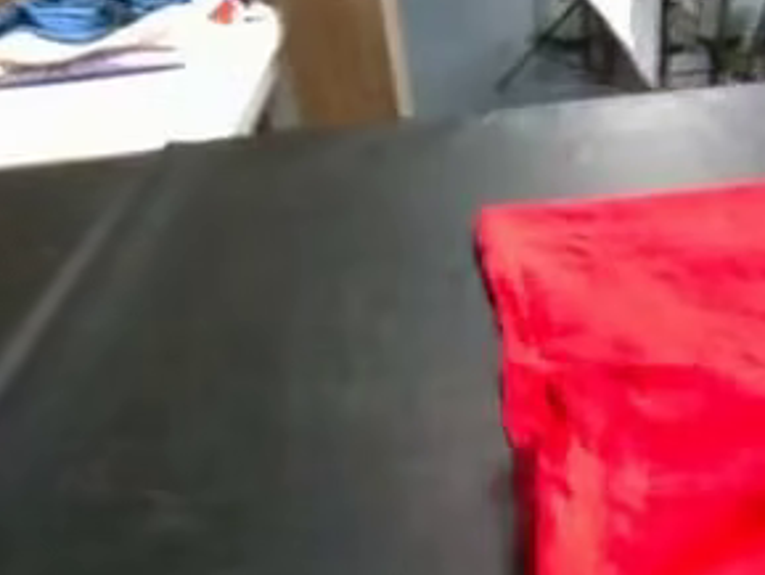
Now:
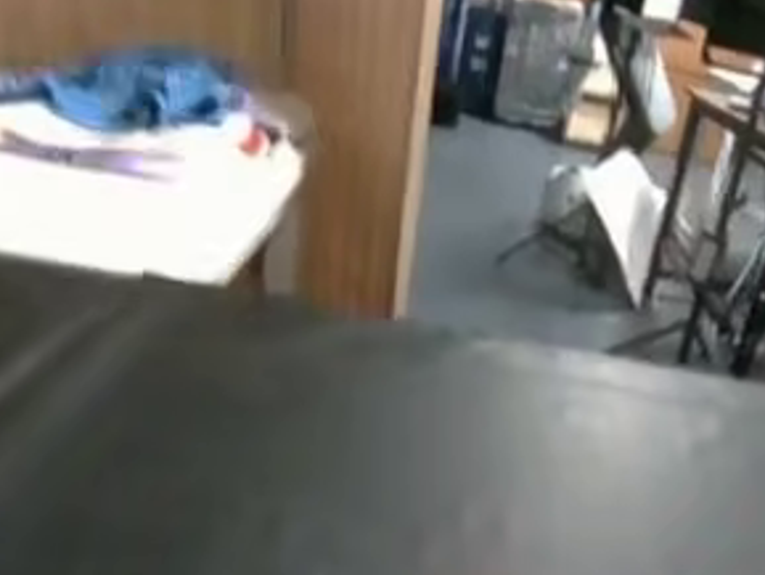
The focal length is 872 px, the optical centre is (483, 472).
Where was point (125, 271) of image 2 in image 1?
[149, 148]
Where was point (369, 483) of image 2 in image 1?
[412, 250]
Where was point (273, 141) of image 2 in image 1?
[245, 3]
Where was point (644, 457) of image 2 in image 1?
[658, 169]
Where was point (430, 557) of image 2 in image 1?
[479, 289]
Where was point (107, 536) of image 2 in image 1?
[206, 339]
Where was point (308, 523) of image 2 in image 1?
[368, 290]
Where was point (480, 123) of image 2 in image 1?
out of view
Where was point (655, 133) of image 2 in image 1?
out of view
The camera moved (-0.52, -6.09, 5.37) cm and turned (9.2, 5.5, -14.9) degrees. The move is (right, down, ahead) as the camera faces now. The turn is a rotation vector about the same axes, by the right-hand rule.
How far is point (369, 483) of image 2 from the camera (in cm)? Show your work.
In image 1: (412, 250)
Lens distortion: small
With the camera's turn undone = (412, 250) rotated by (-9.2, -5.5, 14.9) degrees = (372, 370)
Disparity in y = 370 - 483 = -113 px
Pixels from centre = 370 - 472 = -102 px
Depth = (focal length · move down - pixels from centre · move ahead) / disparity = (872 · (-6.09) - (-102) · 5.37) / (-113) = (-5310.48 - (-547.74)) / (-113) = -4762.74 / (-113) = 42.1 cm
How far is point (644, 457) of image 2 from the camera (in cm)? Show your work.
In image 1: (658, 169)
Lens distortion: small
With the camera's turn undone = (658, 169) rotated by (-9.2, -5.5, 14.9) degrees = (618, 362)
Disparity in y = 362 - 457 = -95 px
Pixels from centre = 362 - 472 = -110 px
Depth = (focal length · move down - pixels from centre · move ahead) / disparity = (872 · (-6.09) - (-110) · 5.37) / (-95) = (-5310.48 - (-590.7)) / (-95) = -4719.78 / (-95) = 49.7 cm
